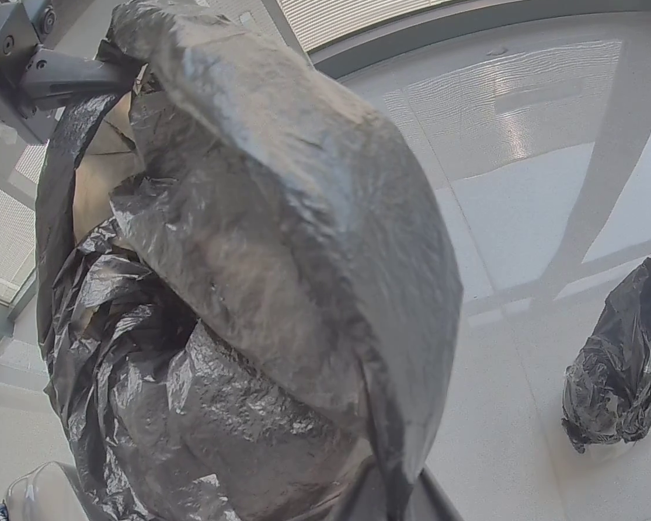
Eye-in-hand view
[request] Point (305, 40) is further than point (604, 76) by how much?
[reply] Around 30.4 cm deeper.
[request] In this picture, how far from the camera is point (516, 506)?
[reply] Close to 19.5 cm.
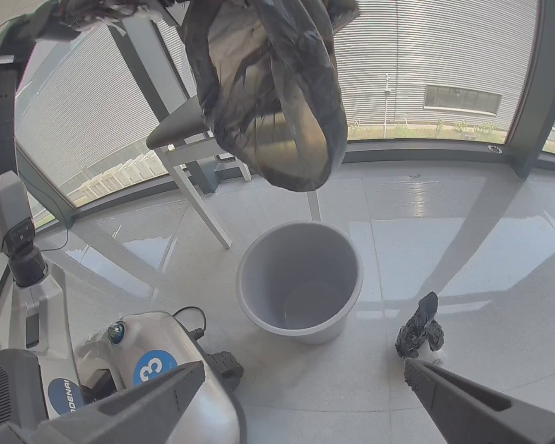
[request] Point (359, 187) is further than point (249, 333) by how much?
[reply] Around 26.2 cm deeper.
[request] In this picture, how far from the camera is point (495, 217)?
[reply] Close to 54.5 cm.
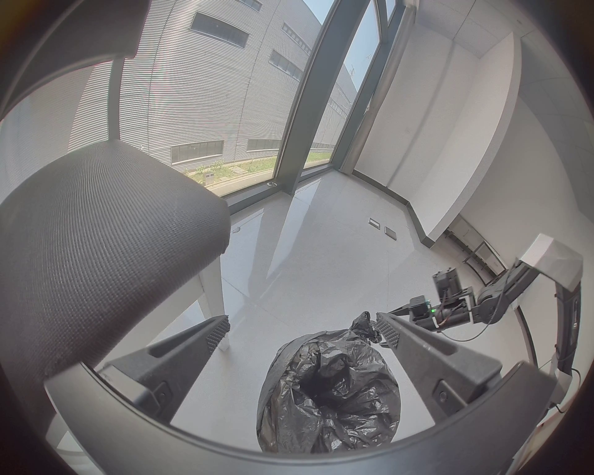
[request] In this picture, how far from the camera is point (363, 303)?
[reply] Close to 63.8 cm.
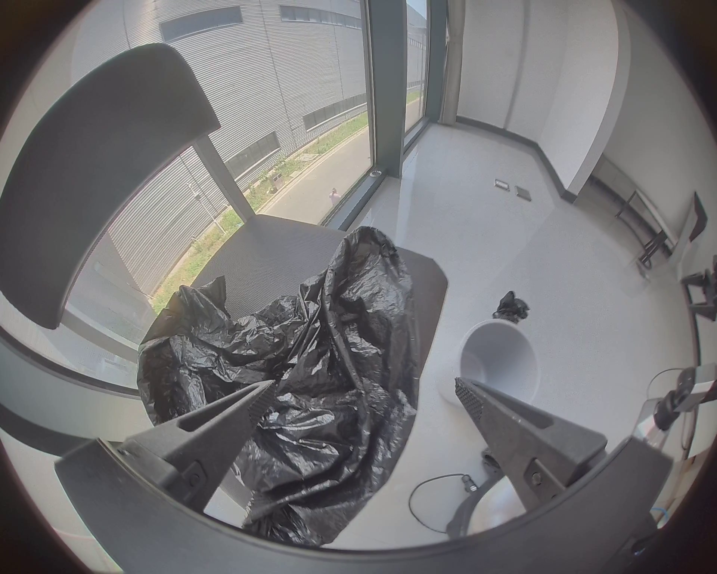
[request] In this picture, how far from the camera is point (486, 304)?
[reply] Close to 66.6 cm.
